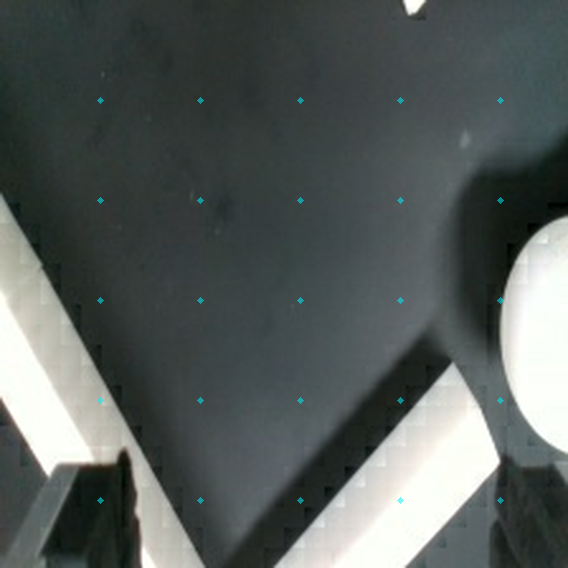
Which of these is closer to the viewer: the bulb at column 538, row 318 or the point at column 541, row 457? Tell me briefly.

The bulb at column 538, row 318, it seems.

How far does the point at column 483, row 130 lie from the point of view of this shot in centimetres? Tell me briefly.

The depth is 19 cm.

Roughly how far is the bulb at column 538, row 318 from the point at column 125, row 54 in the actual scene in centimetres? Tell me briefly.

19 cm or so.

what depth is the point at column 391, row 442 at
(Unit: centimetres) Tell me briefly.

It's roughly 21 cm from the lens.

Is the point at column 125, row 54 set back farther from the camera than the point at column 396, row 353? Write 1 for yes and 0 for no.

0

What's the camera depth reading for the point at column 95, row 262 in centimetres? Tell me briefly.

Its depth is about 20 cm.

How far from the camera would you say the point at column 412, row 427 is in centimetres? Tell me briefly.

Maybe 21 cm.

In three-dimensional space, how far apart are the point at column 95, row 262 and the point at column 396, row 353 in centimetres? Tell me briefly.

It's about 16 cm.

